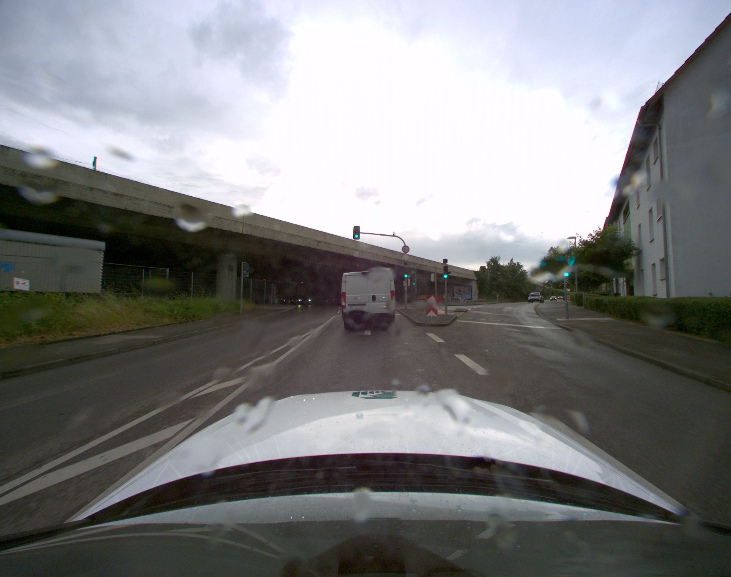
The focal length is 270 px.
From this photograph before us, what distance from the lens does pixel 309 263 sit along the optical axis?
95.3ft

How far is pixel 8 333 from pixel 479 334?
1283 cm

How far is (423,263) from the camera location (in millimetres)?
39996

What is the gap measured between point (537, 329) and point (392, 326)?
19.1 feet

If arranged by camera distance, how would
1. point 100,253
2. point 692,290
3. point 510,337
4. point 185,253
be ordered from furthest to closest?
point 185,253 > point 100,253 > point 692,290 > point 510,337

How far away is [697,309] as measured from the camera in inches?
321

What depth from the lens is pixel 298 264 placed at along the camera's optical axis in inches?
1165

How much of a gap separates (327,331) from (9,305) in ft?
28.0

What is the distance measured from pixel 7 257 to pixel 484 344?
1769cm

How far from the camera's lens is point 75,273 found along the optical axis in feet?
39.2

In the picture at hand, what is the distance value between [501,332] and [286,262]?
2375cm

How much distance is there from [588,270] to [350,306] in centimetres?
1894

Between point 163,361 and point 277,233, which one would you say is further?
point 277,233

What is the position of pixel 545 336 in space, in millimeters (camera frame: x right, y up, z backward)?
(5917, -1647, -9229)

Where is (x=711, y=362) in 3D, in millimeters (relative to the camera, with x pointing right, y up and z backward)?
(6658, -1464, -5350)

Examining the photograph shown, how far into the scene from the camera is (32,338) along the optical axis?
704cm

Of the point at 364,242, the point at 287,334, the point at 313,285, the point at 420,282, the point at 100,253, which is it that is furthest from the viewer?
the point at 313,285

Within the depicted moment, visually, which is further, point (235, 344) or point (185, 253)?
point (185, 253)

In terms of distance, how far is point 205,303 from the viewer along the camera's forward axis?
47.4 ft

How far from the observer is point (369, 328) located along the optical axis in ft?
34.5

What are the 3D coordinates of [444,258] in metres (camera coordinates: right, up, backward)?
(4.69, 1.76, -17.33)

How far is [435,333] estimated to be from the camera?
9175mm

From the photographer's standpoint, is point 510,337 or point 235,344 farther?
point 510,337
